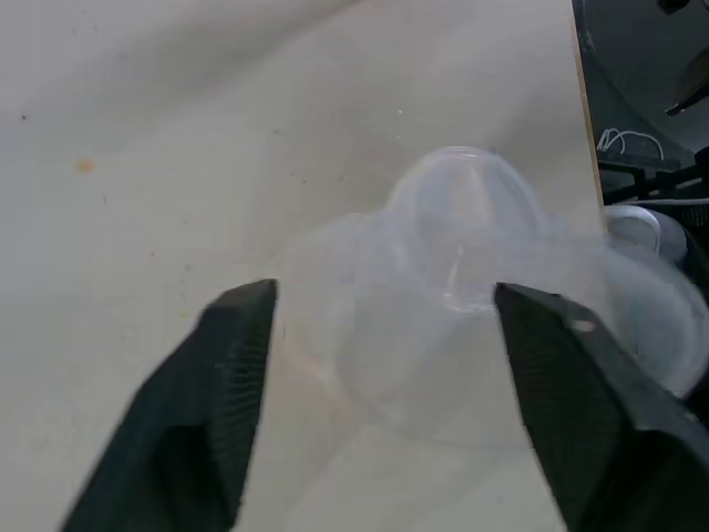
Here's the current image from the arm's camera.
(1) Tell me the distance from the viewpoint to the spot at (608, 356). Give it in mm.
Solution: 67 mm
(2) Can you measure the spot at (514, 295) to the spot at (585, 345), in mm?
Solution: 26 mm
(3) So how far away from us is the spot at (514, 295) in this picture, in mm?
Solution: 94 mm
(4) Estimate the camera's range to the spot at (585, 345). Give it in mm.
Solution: 68 mm
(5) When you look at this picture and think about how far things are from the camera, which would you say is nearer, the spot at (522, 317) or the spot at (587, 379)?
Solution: The spot at (587, 379)
